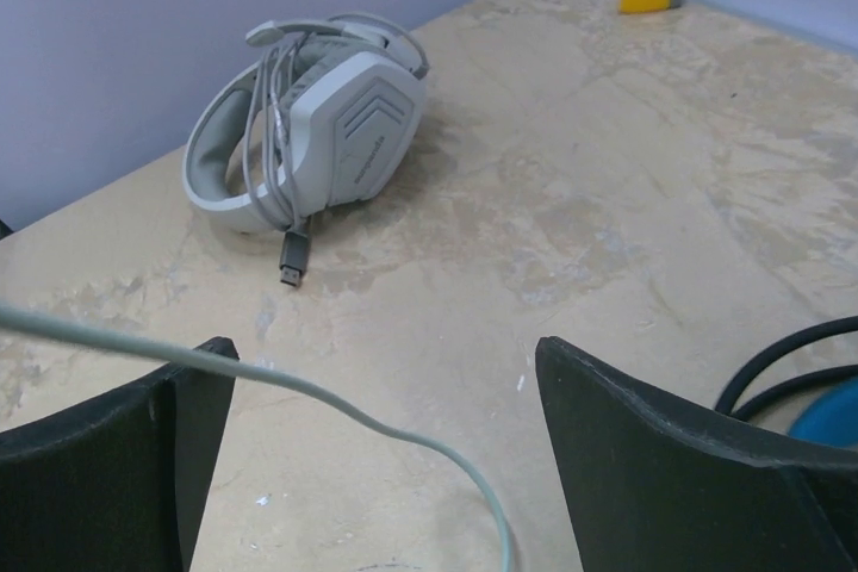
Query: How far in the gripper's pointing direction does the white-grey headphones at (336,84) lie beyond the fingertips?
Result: Around 23.0 centimetres
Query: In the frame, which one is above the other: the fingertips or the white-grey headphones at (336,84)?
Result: The white-grey headphones at (336,84)
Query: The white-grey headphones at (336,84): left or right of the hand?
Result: Left
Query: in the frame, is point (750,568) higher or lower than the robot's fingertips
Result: Lower
